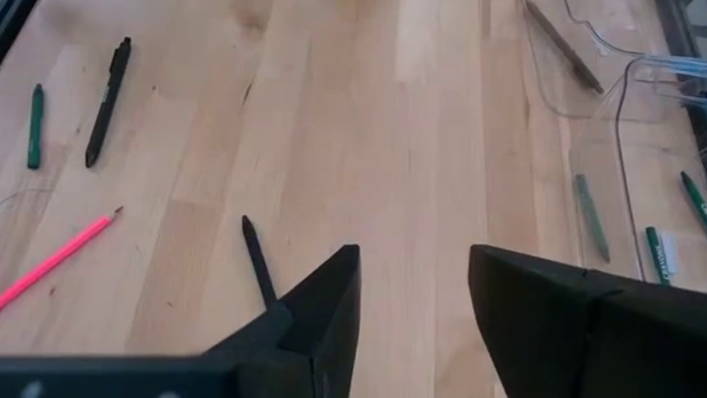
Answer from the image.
[request] How much more remote from the camera is point <608, 14> than point <127, 143>? Use cm. Reply in plain English.
[reply] Approximately 11.9cm.
[request] ok so point <320, 96> and point <26, 285>, which one is further away from the camera in this shot
Reply in plain English.
[reply] Point <320, 96>, by depth.
[request] Has point <570, 338> got more than 10cm of space between it and the camera?
[reply] No
[request] What distance separates point <222, 19> from the camera? Use cm. Reply in plain English.
[reply] That's 47.4cm.
